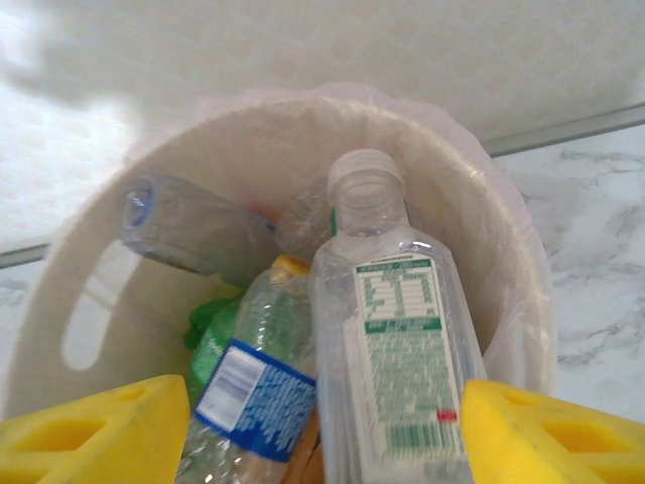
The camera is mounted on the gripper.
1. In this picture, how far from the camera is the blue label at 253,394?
I'd say 187 mm.
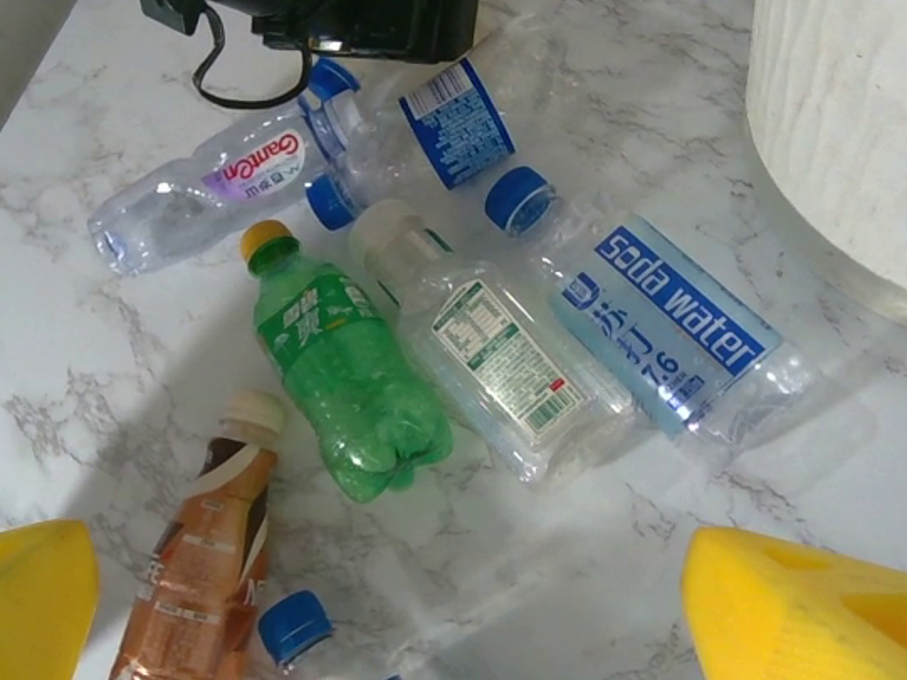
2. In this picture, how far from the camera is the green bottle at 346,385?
I'd say 304 mm.
